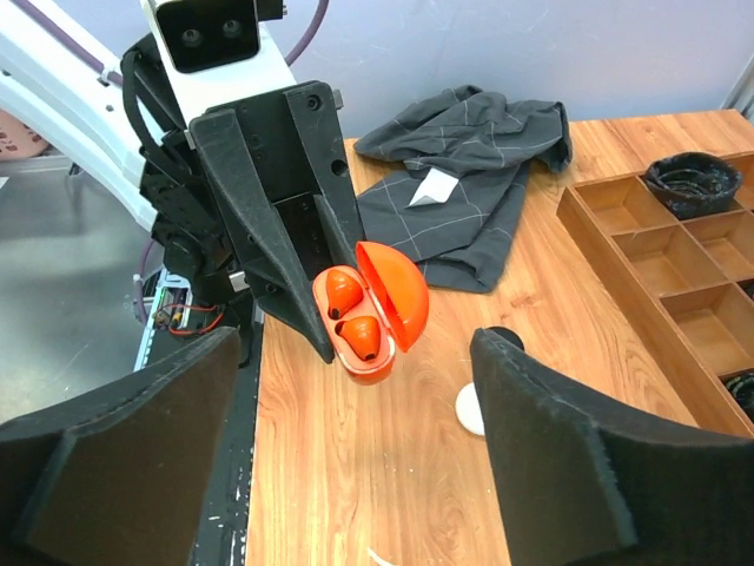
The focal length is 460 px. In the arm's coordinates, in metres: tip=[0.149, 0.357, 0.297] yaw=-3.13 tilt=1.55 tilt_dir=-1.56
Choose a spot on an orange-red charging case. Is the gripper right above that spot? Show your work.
Orange-red charging case: pixel (396, 294)
Going straight down, the gripper lands at: (356, 369)
Gap right in the image ≈ 0.014 m
Gap up in the image ≈ 0.019 m
Image right, in the arm's axes = (cos(yaw), sin(yaw)) = (cos(-3.13), sin(-3.13)) = (-1.000, -0.012)
Image up, in the arm's axes = (-sin(yaw), cos(yaw)) = (0.012, -1.000)
Move = gap right · image right + gap up · image up = 0.014 · (-1.000, -0.012) + 0.019 · (0.012, -1.000) = (-0.014, -0.019) m
Goal = tip + move = (0.149, 0.357) + (-0.014, -0.019) = (0.135, 0.338) m
Length of the move = √((-0.014)² + (-0.019)²) = 0.024 m
Lined up (within 0.02 m)? 0.024 ≥ 0.02, so no
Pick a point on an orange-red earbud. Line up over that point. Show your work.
Orange-red earbud: pixel (344, 289)
Going straight down, the gripper lands at: (356, 369)
Gap right in the image ≈ -0.005 m
Gap up in the image ≈ 0.028 m
Image right, in the arm's axes = (cos(yaw), sin(yaw)) = (cos(-3.13), sin(-3.13)) = (-1.000, -0.012)
Image up, in the arm's axes = (-sin(yaw), cos(yaw)) = (0.012, -1.000)
Move = gap right · image right + gap up · image up = -0.005 · (-1.000, -0.012) + 0.028 · (0.012, -1.000) = (0.005, -0.028) m
Goal = tip + move = (0.149, 0.357) + (0.005, -0.028) = (0.154, 0.329) m
Length of the move = √(0.005² + (-0.028)²) = 0.028 m
Lined up to begin with (within 0.02 m)? 0.028 ≥ 0.02, so no
